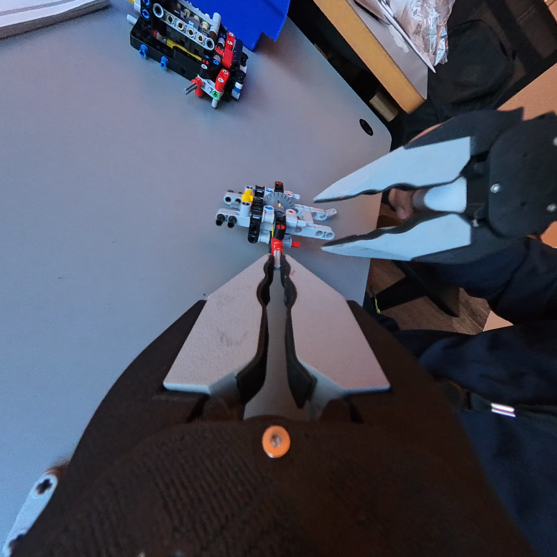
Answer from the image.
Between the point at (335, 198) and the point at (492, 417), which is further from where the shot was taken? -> It would be the point at (492, 417).
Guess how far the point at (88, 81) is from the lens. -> The point at (88, 81) sits about 16.9 centimetres away.
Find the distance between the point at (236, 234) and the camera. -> The depth is 19.4 centimetres.
